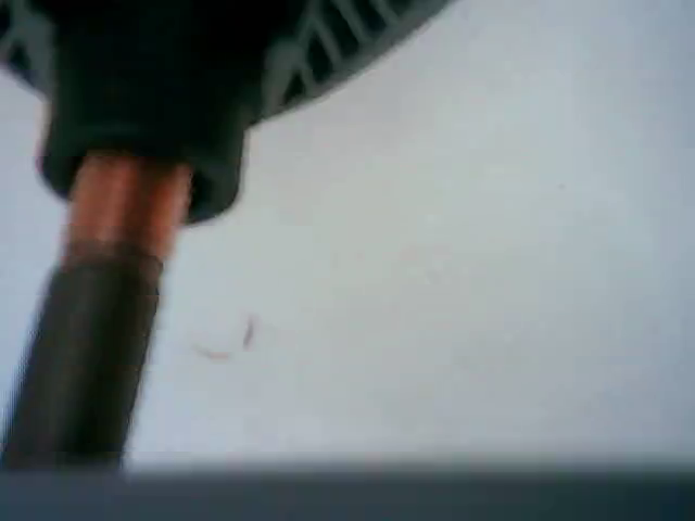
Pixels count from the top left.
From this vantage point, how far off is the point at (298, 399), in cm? The depth is 20.6 centimeters.
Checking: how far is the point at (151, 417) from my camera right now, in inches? About 7.8 inches from the camera.
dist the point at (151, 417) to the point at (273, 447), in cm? Just about 5.0 centimeters.
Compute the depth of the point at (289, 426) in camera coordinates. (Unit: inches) 8.0 inches.
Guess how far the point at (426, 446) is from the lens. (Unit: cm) Roughly 20.0 centimeters from the viewpoint.
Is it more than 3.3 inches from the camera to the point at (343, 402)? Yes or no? Yes.
